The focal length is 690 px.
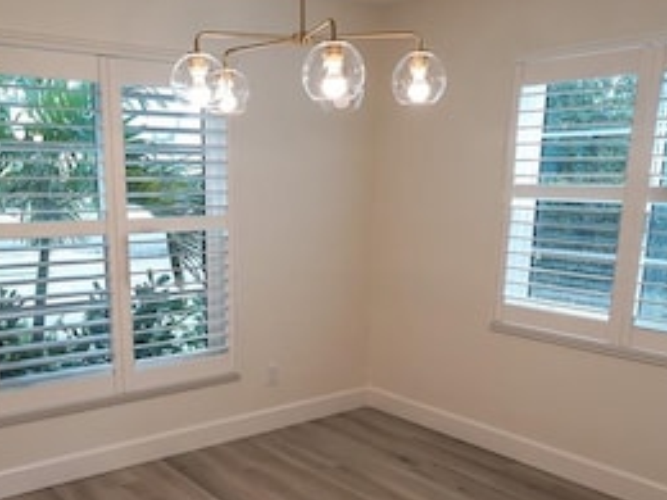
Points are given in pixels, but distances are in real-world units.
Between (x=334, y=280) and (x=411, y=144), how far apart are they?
976mm

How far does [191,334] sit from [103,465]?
0.87 metres

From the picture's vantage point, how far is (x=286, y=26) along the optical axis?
414cm

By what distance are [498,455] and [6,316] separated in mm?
2800

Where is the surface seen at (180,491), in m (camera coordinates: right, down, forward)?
(-0.79, 1.25, 3.36)

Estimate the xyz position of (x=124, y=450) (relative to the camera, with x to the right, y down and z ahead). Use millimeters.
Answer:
(-1164, 1112, 3600)

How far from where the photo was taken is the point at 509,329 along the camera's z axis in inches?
154

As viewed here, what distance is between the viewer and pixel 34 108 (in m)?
3.19

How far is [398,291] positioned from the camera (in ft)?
15.0

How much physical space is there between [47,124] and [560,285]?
2693 millimetres

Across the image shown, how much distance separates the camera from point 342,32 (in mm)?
4487

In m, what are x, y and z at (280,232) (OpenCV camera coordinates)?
(-0.34, -0.09, 4.23)

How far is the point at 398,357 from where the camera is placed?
459cm

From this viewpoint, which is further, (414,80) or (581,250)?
(581,250)

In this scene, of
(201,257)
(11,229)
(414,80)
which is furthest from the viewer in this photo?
(201,257)

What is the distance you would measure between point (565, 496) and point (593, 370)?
655 millimetres

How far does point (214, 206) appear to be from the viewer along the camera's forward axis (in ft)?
12.7

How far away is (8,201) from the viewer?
10.2 feet

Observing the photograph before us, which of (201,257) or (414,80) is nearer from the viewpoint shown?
(414,80)

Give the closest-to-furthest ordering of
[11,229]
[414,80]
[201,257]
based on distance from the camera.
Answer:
[414,80]
[11,229]
[201,257]

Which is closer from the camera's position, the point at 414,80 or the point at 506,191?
the point at 414,80

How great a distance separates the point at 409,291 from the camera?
14.7 feet

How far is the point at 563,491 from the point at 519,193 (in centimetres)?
158
